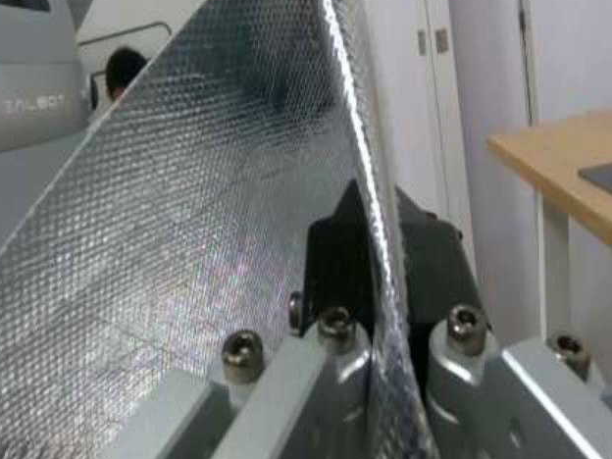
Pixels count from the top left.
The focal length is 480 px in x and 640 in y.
Where along the depth axis is the foil-lined wall near (184, 229), counting from the camera? Answer: 17.6 centimeters
Where along the depth axis is the point at (183, 177), counting from the camera? Answer: 17.3 centimeters
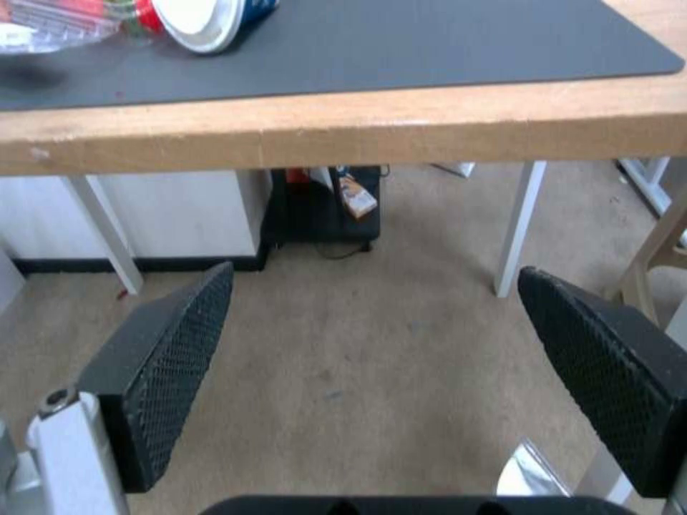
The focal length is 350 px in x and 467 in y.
Where along the depth axis is the point at (1, 216), counting from the camera? Answer: 113.2 centimeters
Where along the depth axis is the foil near (527, 473), counting from the camera? Answer: 51.8 centimeters
